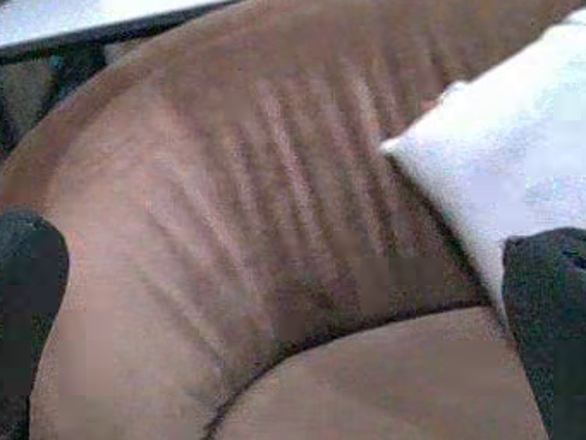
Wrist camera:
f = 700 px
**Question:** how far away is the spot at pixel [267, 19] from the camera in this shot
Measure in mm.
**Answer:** 776mm

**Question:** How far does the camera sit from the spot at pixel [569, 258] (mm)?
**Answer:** 88mm

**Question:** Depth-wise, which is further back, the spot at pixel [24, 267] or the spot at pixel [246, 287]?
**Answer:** the spot at pixel [246, 287]

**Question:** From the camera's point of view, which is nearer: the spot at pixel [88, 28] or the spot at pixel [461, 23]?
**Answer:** the spot at pixel [461, 23]

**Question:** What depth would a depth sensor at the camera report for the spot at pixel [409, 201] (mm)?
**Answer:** 766mm

